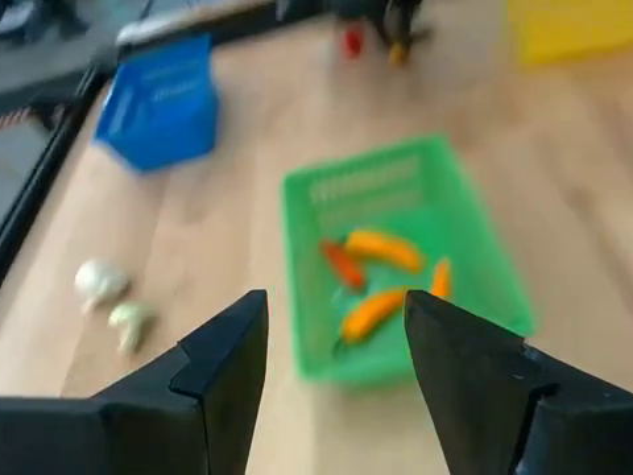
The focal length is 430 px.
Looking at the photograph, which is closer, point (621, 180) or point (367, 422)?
point (367, 422)

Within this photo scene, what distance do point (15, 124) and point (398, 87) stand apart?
10.087ft

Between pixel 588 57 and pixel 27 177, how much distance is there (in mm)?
588

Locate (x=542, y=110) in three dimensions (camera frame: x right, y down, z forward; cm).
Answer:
(18.7, -10.6, 36.1)

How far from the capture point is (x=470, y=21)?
47.1 centimetres

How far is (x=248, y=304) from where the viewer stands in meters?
0.10

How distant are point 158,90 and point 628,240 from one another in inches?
19.34

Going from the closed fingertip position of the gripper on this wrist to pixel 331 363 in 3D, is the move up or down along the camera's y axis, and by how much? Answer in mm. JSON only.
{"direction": "down", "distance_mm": 53}

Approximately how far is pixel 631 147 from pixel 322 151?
0.779 feet

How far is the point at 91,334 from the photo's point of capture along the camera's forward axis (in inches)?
12.91

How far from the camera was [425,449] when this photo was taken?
225 mm

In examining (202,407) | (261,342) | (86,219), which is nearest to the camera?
(202,407)

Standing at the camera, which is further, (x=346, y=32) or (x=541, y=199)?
(x=346, y=32)

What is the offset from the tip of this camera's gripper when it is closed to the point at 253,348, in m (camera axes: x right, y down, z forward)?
(-0.019, 0.002, -0.024)

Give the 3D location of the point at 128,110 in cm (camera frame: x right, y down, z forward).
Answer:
(-21.3, -14.4, 47.6)

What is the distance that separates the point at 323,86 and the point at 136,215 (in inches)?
9.38

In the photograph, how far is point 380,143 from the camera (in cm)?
38.5

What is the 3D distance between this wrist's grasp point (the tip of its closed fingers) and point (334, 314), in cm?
17.7

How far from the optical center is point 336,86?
458mm

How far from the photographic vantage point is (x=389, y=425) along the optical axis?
236 millimetres

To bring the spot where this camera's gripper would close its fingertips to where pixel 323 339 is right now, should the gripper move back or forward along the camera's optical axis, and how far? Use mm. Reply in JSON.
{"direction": "forward", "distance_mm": 144}

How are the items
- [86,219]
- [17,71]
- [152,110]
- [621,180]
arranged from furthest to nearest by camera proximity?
1. [17,71]
2. [152,110]
3. [86,219]
4. [621,180]

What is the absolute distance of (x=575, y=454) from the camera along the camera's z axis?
0.170 ft

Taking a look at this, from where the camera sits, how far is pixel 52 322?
13.58 inches

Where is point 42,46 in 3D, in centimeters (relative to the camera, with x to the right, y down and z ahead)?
(-226.6, -157.7, 343.0)

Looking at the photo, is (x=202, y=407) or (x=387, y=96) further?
(x=387, y=96)

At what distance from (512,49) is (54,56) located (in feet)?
12.47
